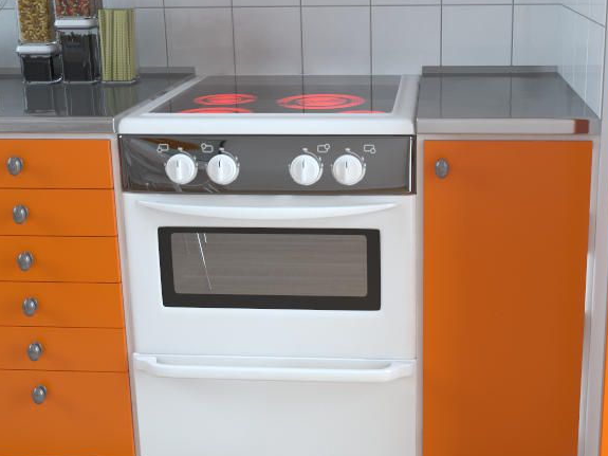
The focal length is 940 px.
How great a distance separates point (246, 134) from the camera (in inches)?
75.6

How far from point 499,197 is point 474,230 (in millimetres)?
86

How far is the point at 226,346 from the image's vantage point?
6.75 feet

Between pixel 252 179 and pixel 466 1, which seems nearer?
pixel 252 179

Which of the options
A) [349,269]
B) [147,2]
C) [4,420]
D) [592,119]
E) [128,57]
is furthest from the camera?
[147,2]

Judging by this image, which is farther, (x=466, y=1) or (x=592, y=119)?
(x=466, y=1)

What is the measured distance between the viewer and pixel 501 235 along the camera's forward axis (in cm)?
190

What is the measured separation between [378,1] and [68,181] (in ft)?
3.16

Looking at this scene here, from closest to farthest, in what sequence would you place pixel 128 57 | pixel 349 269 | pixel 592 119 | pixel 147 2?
pixel 592 119, pixel 349 269, pixel 128 57, pixel 147 2

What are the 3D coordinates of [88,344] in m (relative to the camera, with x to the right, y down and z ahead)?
(-0.47, 0.25, 2.10)

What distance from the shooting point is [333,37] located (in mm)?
2492

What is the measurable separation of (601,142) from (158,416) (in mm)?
1127

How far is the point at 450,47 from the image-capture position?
246 cm

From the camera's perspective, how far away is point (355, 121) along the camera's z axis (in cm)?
188

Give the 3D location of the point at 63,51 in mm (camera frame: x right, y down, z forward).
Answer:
(-606, -448, 2390)

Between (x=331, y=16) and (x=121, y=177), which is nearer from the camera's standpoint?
(x=121, y=177)

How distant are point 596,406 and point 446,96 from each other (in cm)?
74

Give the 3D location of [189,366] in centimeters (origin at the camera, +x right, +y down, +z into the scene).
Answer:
(-24, 29, 203)

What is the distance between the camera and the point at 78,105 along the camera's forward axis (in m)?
2.09

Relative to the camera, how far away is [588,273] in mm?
1910

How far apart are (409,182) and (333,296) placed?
30 centimetres

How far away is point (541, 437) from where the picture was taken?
202 cm

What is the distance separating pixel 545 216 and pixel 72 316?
1036mm
